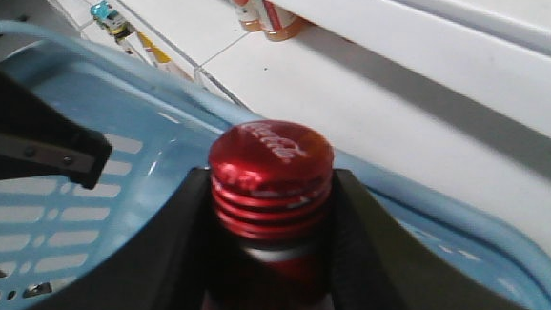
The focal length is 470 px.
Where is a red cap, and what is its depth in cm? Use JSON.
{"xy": [271, 165], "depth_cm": 9.6}
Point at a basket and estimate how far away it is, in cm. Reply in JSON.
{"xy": [37, 232], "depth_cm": 32.0}
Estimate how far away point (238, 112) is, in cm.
20.8
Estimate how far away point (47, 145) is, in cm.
21.8
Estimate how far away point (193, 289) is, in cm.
9.6
